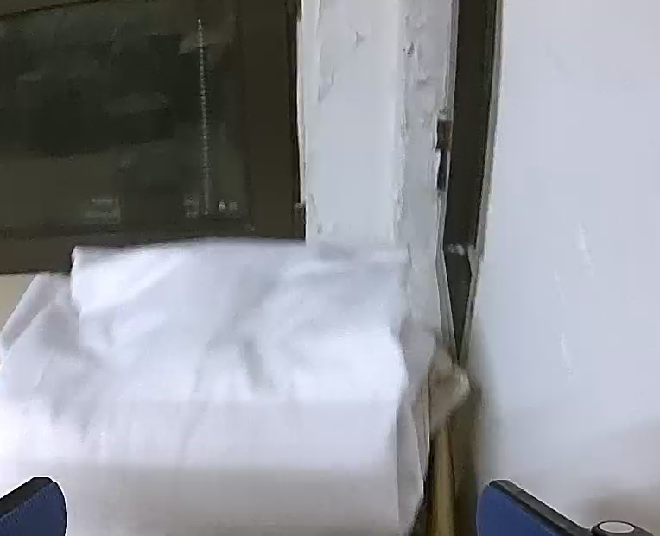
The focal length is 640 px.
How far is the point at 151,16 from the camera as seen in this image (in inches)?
33.44

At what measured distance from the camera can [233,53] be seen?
87.6 cm

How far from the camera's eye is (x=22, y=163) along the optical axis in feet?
3.039

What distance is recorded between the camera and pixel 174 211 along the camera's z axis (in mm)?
1000

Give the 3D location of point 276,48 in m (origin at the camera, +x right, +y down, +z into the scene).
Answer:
(-0.073, -0.311, 0.867)

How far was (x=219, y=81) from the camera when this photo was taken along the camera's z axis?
898 mm

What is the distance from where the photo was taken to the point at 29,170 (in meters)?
0.936

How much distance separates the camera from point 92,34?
0.851m

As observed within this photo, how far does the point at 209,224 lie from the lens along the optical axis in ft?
3.287

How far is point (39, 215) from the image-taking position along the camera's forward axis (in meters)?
0.973
